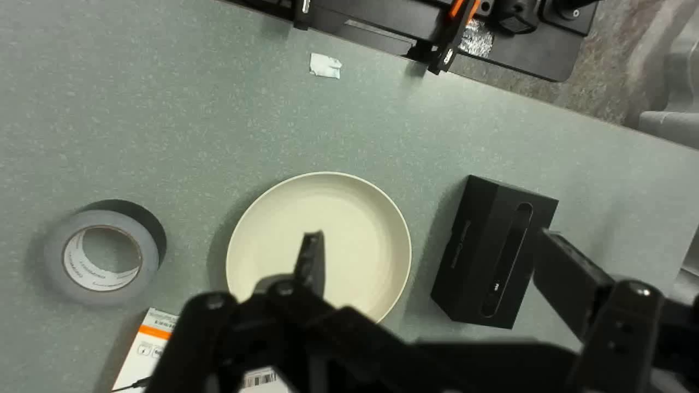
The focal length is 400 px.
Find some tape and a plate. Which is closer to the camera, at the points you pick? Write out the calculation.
Tape: pixel (93, 285), depth ≈ 46.5 cm
Plate: pixel (331, 202), depth ≈ 55.1 cm
Comparison: 46.5 < 55.1
Answer: tape
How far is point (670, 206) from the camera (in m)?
0.697
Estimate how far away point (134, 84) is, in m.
0.469
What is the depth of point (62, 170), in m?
0.474
